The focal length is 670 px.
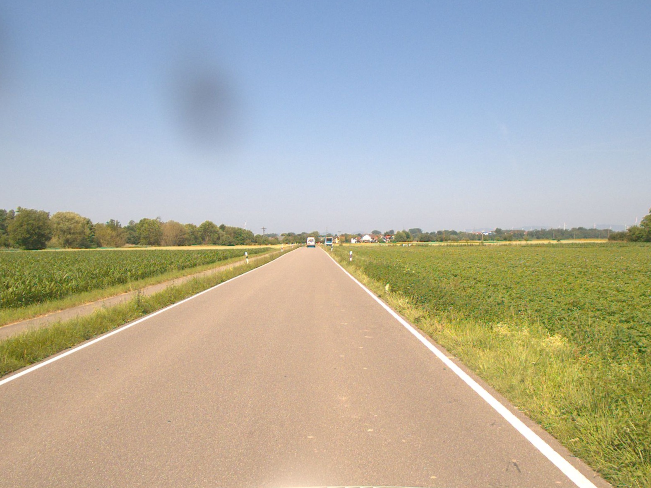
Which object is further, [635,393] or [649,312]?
[649,312]

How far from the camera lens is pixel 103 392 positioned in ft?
23.8

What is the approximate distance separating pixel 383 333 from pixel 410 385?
4.14 meters

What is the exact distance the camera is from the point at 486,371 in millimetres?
7855

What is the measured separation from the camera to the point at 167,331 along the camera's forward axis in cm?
1235

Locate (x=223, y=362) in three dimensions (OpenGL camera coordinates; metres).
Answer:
(-1.34, -1.48, -8.77)

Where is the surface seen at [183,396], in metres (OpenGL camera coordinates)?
(-1.45, -1.49, -6.87)

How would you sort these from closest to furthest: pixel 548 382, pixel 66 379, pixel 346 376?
pixel 548 382
pixel 346 376
pixel 66 379

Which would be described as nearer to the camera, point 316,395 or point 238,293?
point 316,395

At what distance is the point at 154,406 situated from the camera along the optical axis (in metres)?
6.53

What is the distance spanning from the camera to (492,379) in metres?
7.57

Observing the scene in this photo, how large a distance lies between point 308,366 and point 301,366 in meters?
0.11

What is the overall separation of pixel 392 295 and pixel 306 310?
3601 mm

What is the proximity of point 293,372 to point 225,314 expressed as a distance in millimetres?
7237

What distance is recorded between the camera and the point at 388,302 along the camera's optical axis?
17.7 m

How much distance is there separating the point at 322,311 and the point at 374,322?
228 centimetres

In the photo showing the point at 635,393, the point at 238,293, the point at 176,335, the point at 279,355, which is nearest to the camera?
the point at 635,393

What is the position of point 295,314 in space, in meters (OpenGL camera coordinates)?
(-0.64, -1.45, -14.44)

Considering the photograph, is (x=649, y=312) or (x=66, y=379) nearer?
(x=66, y=379)

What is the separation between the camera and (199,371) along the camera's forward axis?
8.11m

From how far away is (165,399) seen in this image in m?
6.66

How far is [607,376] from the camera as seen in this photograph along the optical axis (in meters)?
6.08

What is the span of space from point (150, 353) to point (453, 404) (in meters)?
5.16
